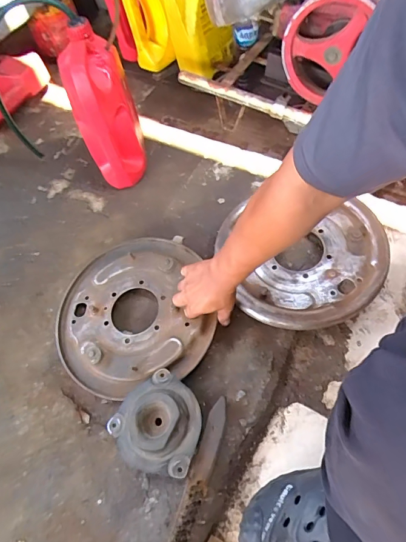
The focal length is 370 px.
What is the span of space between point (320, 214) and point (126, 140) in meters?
0.512

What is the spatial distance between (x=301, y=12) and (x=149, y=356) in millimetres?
602

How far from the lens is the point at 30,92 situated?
3.199 ft

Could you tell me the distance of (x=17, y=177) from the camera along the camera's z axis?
88.5 cm

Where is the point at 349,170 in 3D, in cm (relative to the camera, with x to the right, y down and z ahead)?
(12.2, -8.4, 31.1)

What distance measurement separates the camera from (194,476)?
532 millimetres

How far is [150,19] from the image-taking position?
903 mm

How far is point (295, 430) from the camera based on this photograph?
59.0 cm

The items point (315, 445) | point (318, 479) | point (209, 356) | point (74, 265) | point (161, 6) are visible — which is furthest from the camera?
point (161, 6)

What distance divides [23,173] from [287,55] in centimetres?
64.2

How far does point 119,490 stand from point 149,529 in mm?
71

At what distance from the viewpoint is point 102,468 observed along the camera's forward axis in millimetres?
576

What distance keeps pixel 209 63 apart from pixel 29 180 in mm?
519

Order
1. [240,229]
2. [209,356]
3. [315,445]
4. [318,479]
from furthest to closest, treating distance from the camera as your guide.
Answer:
[209,356] → [315,445] → [318,479] → [240,229]

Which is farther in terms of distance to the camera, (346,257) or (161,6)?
(161,6)

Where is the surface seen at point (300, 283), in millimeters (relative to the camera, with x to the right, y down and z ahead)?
(172, 22, 655)

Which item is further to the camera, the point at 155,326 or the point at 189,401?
the point at 155,326

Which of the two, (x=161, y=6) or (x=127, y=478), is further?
(x=161, y=6)

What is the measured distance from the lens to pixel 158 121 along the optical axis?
0.941 m

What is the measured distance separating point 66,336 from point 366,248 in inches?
22.23

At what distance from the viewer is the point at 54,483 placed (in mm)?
572

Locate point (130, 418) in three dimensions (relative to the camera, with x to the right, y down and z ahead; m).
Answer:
(-0.110, 0.224, 0.568)

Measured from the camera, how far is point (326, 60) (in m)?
0.625
